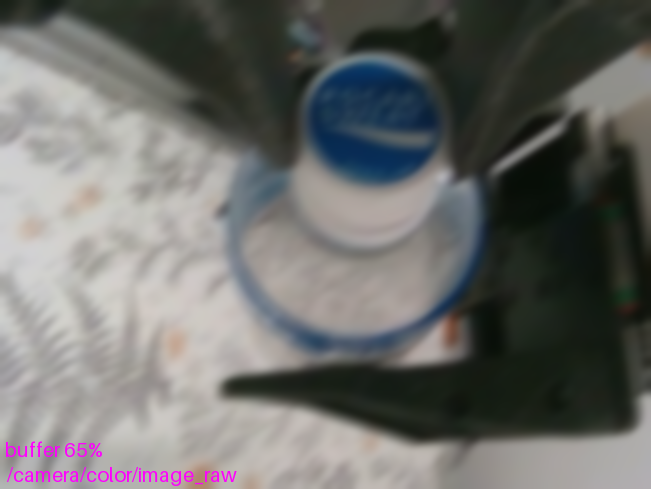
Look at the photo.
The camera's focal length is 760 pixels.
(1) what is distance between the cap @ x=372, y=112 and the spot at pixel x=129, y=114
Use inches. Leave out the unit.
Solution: 12.9
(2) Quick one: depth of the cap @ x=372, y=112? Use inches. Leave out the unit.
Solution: 5.4
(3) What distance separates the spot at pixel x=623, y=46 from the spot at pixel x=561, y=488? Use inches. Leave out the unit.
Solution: 27.5
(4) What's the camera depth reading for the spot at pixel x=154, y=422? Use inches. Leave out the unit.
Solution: 16.4
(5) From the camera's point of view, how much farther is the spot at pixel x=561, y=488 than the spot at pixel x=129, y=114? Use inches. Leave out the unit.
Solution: 10.5
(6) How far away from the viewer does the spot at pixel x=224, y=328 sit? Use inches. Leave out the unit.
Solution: 18.7
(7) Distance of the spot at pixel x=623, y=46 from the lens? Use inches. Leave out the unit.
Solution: 3.2
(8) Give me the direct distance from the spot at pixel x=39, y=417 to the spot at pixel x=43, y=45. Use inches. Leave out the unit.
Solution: 7.4
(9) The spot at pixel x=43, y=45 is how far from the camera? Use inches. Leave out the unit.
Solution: 15.5
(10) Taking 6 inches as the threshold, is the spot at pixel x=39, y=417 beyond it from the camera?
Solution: yes
